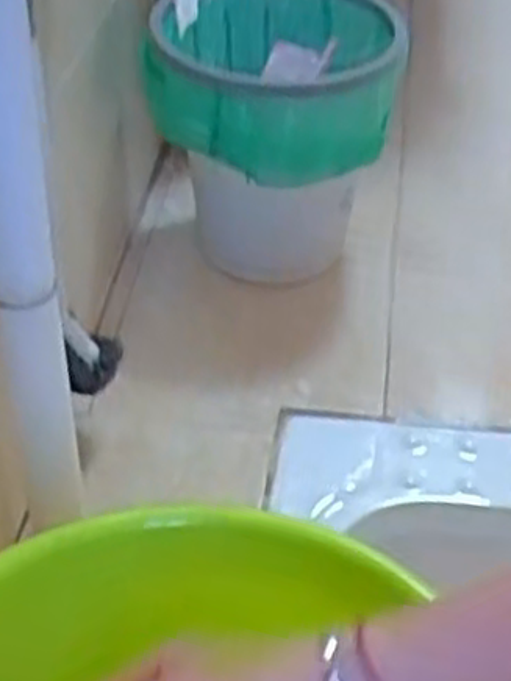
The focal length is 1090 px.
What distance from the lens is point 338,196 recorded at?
115.0 cm

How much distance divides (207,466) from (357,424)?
0.16 m

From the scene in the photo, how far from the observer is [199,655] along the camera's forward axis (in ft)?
1.46

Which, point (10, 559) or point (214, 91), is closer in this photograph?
point (10, 559)

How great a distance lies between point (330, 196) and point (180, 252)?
191mm

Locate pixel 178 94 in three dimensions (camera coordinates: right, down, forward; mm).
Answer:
(-71, -230, 1066)

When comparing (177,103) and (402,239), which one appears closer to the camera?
(177,103)

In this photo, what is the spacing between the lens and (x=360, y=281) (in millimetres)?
1228

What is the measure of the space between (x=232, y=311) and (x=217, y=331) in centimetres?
3.5

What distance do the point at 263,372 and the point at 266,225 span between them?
158 mm

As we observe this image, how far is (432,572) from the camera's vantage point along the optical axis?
3.401ft

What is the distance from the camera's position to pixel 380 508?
1.04m

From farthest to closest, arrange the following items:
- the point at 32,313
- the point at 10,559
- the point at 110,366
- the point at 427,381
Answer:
the point at 427,381 > the point at 110,366 > the point at 32,313 > the point at 10,559

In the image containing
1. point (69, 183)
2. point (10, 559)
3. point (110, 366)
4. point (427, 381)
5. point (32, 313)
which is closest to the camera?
point (10, 559)

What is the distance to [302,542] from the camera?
59.4cm

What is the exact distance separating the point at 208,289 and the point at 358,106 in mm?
280

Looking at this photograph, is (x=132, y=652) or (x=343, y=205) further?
(x=343, y=205)

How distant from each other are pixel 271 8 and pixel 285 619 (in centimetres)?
80.7

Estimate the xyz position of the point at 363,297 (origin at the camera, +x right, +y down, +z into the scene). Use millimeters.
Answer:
(121, -47, 1230)

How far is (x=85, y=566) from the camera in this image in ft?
1.92

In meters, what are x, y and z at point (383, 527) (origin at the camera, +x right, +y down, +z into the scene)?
(0.124, 0.180, 1.038)

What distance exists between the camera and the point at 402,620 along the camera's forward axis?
415 mm

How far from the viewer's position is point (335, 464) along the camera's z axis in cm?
107.0
